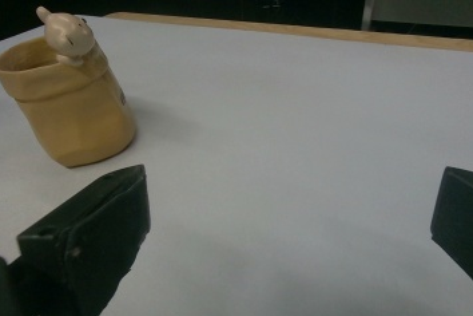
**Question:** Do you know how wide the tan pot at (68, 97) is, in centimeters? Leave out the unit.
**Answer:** 6.4

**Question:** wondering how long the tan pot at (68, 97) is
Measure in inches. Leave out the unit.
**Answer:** 4.2

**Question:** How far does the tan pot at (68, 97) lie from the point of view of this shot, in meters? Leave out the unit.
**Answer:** 0.194

